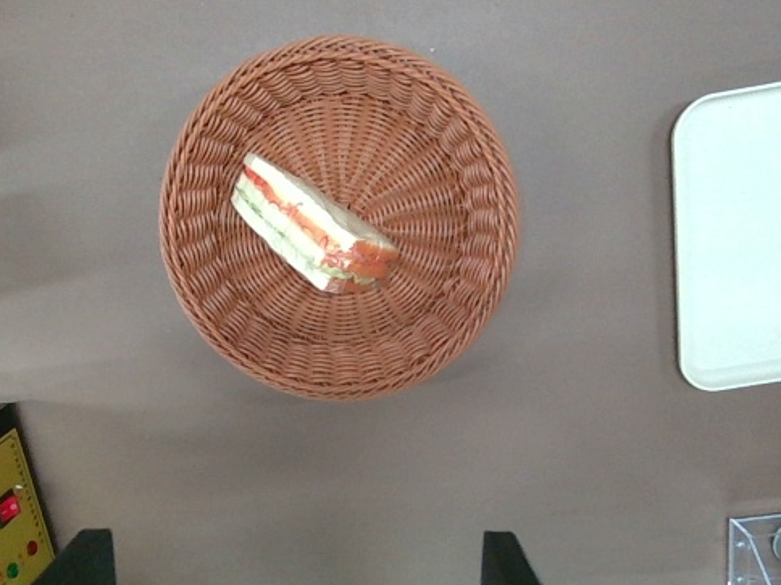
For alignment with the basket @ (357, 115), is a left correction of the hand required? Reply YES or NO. NO
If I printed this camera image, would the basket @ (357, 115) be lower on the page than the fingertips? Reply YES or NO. NO
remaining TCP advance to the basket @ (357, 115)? Approximately 39.7 cm
